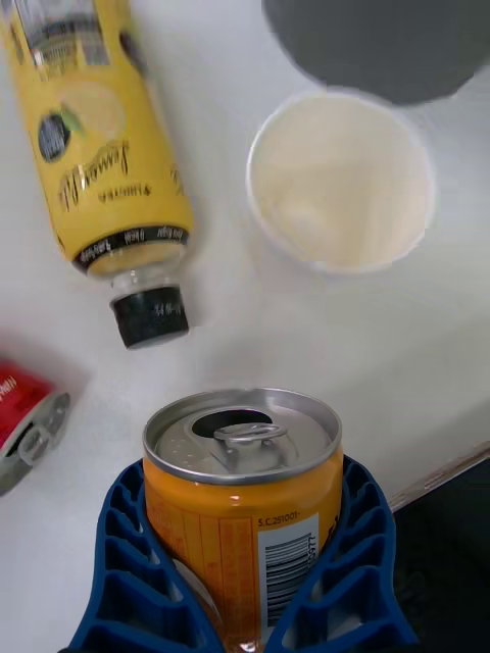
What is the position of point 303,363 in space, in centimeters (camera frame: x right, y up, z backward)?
(3.4, -2.0, -22.4)

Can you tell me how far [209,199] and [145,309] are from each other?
92 mm

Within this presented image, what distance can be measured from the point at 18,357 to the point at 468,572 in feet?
0.792

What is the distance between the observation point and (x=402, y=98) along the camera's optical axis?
24.4cm

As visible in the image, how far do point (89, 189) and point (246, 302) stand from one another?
0.328ft

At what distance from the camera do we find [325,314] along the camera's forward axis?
23.0 cm

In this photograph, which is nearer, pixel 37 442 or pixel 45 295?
pixel 37 442

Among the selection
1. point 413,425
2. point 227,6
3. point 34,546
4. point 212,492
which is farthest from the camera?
point 227,6

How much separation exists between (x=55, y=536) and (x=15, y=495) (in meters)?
0.029

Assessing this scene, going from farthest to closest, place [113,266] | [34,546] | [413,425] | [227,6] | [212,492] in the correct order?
[227,6]
[413,425]
[34,546]
[113,266]
[212,492]

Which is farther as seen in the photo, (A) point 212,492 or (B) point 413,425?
(B) point 413,425

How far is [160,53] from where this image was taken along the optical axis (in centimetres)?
24.5

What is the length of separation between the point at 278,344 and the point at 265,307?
0.022 m

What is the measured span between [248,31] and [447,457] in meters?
0.287

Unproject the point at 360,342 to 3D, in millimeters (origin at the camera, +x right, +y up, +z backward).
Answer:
(67, -9, -229)

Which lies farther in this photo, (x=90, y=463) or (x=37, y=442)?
(x=90, y=463)

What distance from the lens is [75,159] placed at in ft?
0.546

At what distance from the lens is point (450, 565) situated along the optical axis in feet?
0.582

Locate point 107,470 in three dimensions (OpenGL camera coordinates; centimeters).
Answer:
(-7.0, -7.5, -20.7)

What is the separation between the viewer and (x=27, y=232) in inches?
8.70

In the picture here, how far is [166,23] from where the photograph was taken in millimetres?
248

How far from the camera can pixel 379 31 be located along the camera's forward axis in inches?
7.82

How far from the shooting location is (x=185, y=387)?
21.7 cm
